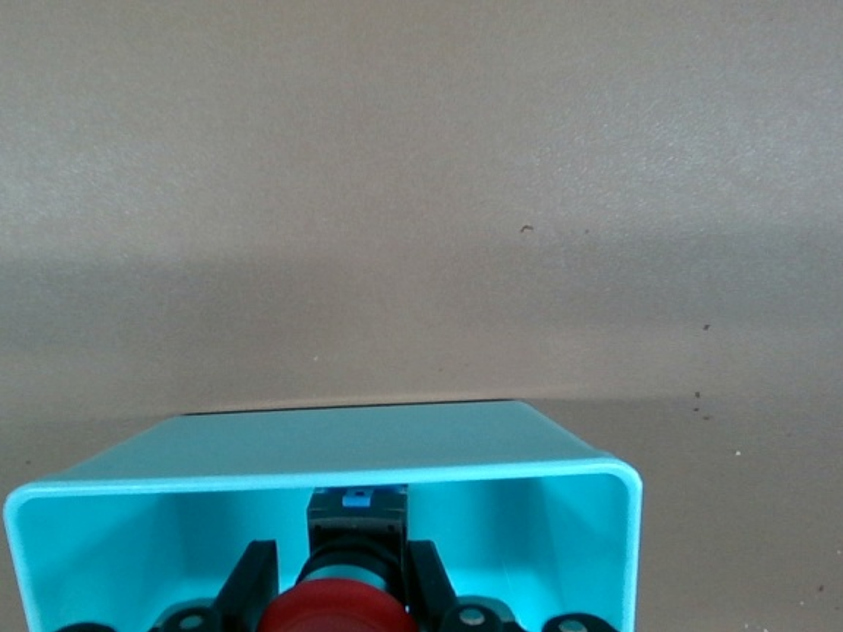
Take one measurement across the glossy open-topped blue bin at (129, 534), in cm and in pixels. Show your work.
Physical size ≈ 14.2 cm
Edge pixels: (6, 522), (638, 518)
Size in the image = √((638 − 6)² + (522 − 518)²) = 632 px
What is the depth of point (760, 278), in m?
0.183
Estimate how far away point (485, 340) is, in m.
0.189
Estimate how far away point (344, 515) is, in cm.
15.0
